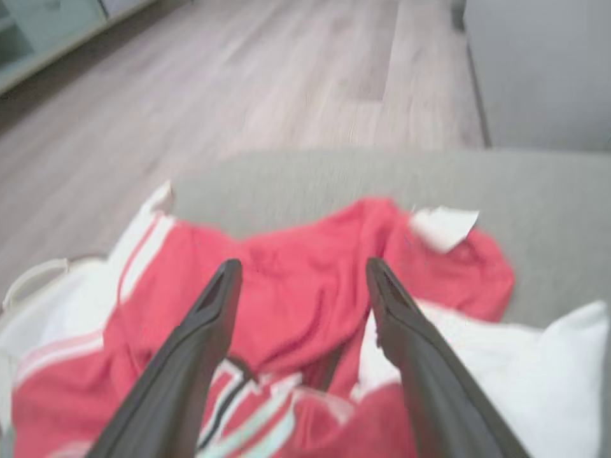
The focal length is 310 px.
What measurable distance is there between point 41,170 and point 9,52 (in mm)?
747

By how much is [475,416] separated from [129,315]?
164mm

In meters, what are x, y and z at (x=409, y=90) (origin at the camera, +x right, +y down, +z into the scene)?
(0.360, -0.481, 1.091)

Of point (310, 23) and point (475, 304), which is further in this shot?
point (310, 23)

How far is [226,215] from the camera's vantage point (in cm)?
25.2

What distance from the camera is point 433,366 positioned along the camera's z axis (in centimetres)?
6.7

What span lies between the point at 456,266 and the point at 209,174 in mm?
230

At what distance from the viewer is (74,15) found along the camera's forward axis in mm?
1471

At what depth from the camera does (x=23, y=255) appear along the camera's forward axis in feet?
2.64

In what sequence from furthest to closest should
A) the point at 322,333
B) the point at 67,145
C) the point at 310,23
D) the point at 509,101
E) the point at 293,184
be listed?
the point at 310,23 > the point at 67,145 > the point at 509,101 > the point at 293,184 > the point at 322,333

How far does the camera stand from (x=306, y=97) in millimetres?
1141

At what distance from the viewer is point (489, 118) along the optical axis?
27.34 inches

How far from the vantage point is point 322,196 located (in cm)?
24.9

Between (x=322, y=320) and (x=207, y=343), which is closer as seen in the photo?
(x=207, y=343)

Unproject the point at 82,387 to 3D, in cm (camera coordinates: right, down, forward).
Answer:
(-11.9, 8.4, 15.6)

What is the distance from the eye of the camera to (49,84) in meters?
1.57

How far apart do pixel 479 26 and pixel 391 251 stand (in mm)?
1085

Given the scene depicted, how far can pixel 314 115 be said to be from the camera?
1.05 meters

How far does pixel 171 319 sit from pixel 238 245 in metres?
0.06

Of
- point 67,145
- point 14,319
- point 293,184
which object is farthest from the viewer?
point 67,145

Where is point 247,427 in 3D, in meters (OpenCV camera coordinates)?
(-0.020, 0.070, 0.105)

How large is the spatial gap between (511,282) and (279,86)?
4.002 feet

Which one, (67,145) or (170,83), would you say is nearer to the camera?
(67,145)
